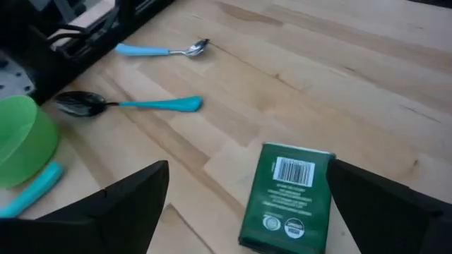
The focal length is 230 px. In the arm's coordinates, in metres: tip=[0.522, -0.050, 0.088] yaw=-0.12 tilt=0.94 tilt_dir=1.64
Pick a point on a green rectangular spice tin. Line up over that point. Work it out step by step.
Green rectangular spice tin: at (284, 226)
Where the gripper would land: (266, 205)
Gap right in the image ≈ 0.012 m
Gap up in the image ≈ -0.015 m
Image right, in the arm's axes = (cos(yaw), sin(yaw)) = (cos(-0.12), sin(-0.12)) = (0.993, -0.120)
Image up, in the arm's axes = (-sin(yaw), cos(yaw)) = (0.120, 0.993)
Move = gap right × image right + gap up × image up = 0.012 × (0.993, -0.120) + (-0.015) × (0.120, 0.993) = (0.010, -0.016) m
Target = tip + move = (0.522, -0.050) + (0.010, -0.016) = (0.532, -0.066) m
Distance to move = √(0.010² + (-0.016)²) = 0.019 m
Lined up before moving (within 0.02 m)? 0.019 < 0.02, so yes
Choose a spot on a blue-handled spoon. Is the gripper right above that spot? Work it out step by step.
Blue-handled spoon: at (82, 104)
Where the gripper would land: (266, 205)
Gap right in the image ≈ -0.228 m
Gap up in the image ≈ 0.144 m
Image right, in the arm's axes = (cos(yaw), sin(yaw)) = (cos(-0.12), sin(-0.12)) = (0.993, -0.120)
Image up, in the arm's axes = (-sin(yaw), cos(yaw)) = (0.120, 0.993)
Move = gap right × image right + gap up × image up = -0.228 × (0.993, -0.120) + 0.144 × (0.120, 0.993) = (-0.209, 0.170) m
Target = tip + move = (0.522, -0.050) + (-0.209, 0.170) = (0.313, 0.120) m
Distance to move = √((-0.209)² + 0.170²) = 0.269 m
Lined up (within 0.02 m)? 0.269 ≥ 0.02, so no
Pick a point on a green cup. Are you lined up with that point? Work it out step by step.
Green cup: at (29, 130)
Where the gripper would land: (266, 205)
Gap right in the image ≈ -0.251 m
Gap up in the image ≈ 0.090 m
Image right, in the arm's axes = (cos(yaw), sin(yaw)) = (cos(-0.12), sin(-0.12)) = (0.993, -0.120)
Image up, in the arm's axes = (-sin(yaw), cos(yaw)) = (0.120, 0.993)
Move = gap right × image right + gap up × image up = -0.251 × (0.993, -0.120) + 0.090 × (0.120, 0.993) = (-0.238, 0.119) m
Target = tip + move = (0.522, -0.050) + (-0.238, 0.119) = (0.284, 0.069) m
Distance to move = √((-0.238)² + 0.119²) = 0.266 m
Lined up (within 0.02 m)? 0.266 ≥ 0.02, so no
